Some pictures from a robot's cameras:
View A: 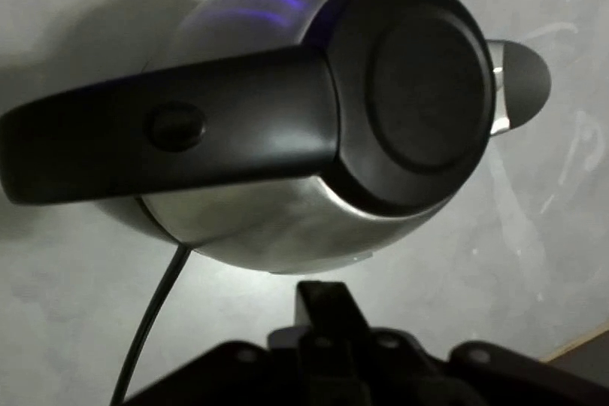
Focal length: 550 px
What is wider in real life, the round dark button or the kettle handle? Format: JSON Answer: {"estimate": "kettle handle"}
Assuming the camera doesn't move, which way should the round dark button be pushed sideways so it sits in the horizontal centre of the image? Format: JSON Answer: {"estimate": "right"}
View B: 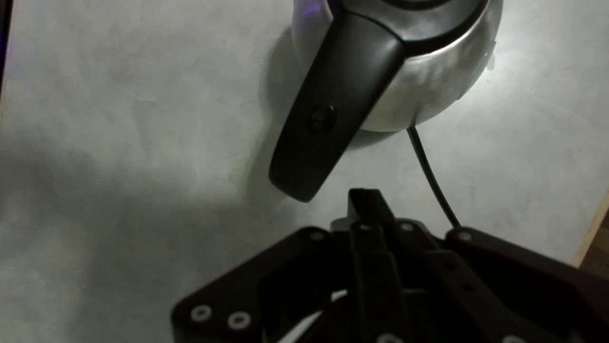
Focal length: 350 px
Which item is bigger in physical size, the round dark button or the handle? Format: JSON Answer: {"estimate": "handle"}
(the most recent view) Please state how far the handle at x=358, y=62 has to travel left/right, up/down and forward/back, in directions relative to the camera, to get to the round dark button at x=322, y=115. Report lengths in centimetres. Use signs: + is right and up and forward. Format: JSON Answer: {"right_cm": -1.8, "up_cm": -2.5, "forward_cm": 0.7}
